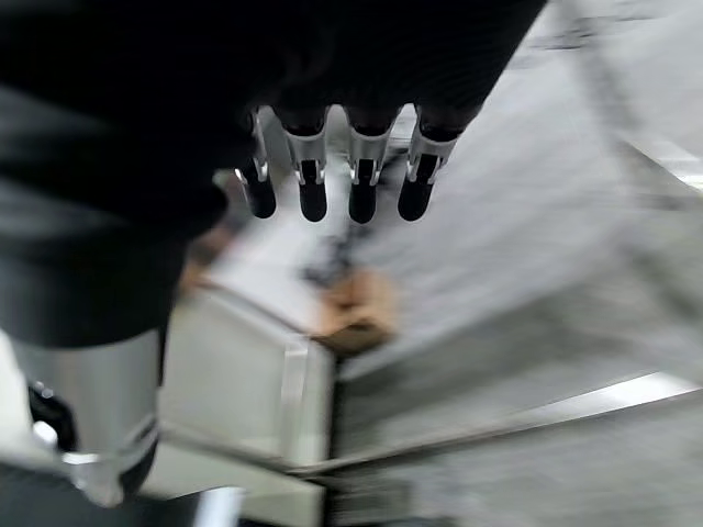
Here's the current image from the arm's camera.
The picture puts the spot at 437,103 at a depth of 8.0 cm.
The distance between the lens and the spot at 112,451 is 6.9 cm.
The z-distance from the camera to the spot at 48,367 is 6.0 cm.
